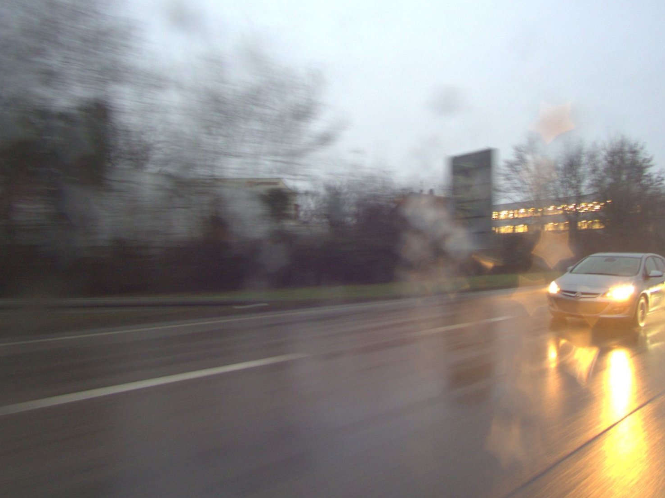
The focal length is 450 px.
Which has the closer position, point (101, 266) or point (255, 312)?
point (255, 312)

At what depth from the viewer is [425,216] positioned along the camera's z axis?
24001mm

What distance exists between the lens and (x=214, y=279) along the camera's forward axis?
15296 millimetres

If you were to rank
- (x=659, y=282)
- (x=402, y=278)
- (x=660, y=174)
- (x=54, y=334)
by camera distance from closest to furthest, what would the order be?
1. (x=54, y=334)
2. (x=659, y=282)
3. (x=402, y=278)
4. (x=660, y=174)

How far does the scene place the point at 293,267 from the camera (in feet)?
53.1

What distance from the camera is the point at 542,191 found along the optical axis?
38257 millimetres

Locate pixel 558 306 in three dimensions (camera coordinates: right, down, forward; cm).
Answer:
(478, 118, 925)

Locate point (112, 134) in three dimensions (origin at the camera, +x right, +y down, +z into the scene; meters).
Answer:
(-6.91, -3.46, 14.30)

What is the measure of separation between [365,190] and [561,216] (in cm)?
2249

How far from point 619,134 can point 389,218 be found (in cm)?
3158

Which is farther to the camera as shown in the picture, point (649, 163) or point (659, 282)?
point (649, 163)

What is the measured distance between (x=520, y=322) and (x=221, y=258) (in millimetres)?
9620

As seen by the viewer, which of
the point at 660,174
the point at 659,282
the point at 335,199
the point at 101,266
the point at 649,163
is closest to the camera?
the point at 659,282

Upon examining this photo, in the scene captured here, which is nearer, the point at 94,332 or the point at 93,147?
the point at 94,332

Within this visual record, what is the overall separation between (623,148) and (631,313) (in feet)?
117

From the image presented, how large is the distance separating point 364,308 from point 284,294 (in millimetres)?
3910

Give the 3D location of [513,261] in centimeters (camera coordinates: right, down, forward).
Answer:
(1141, 74, 2765)

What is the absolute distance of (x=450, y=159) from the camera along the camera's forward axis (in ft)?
68.3

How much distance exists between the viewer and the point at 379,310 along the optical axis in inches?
415

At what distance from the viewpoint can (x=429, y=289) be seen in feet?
49.9

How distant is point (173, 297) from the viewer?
12.6 metres

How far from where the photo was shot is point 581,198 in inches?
1610

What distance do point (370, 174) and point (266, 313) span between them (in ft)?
40.1
